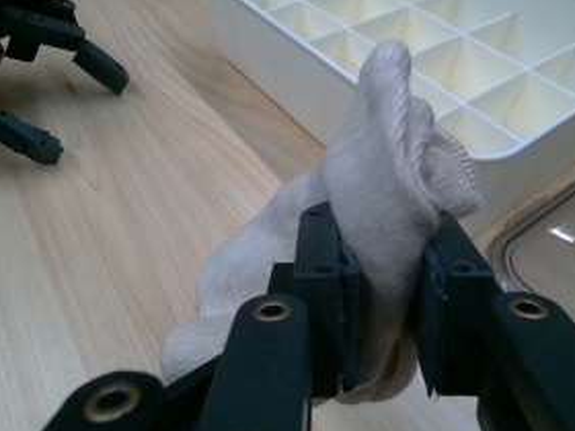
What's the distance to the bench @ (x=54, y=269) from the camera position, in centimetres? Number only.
26.4
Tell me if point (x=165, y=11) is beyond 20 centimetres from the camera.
yes
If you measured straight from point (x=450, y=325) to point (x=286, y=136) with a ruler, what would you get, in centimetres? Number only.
26.5
